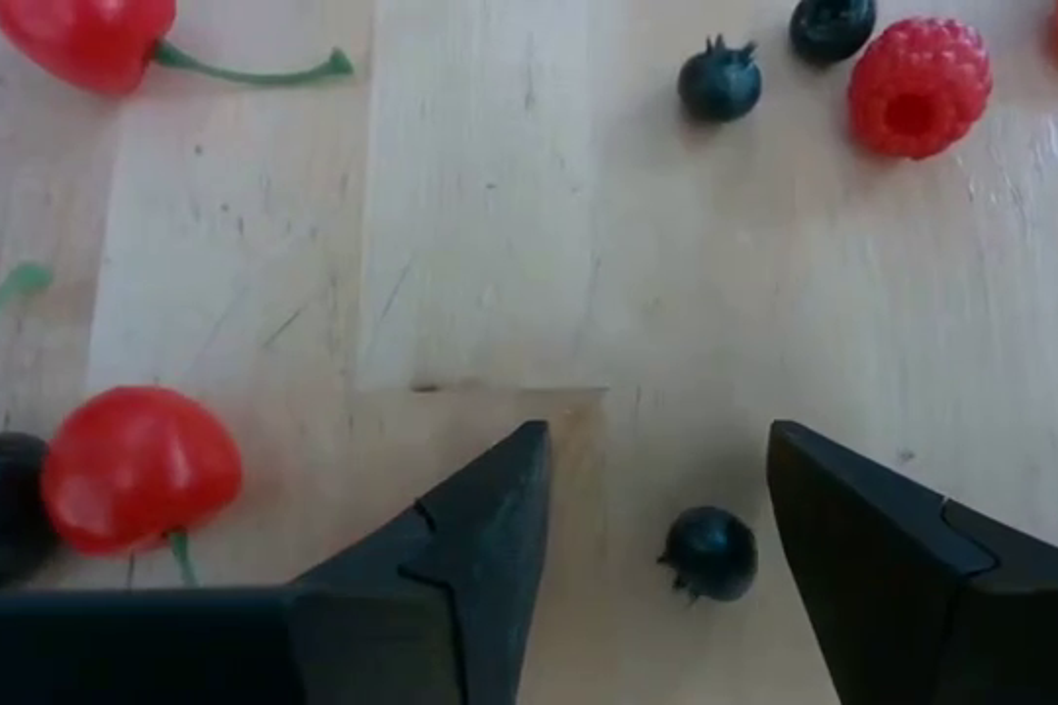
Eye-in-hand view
(1) Tell me how wide the small dark berry at pixel [710, 553] is.
Solution: It's about 15 millimeters across.
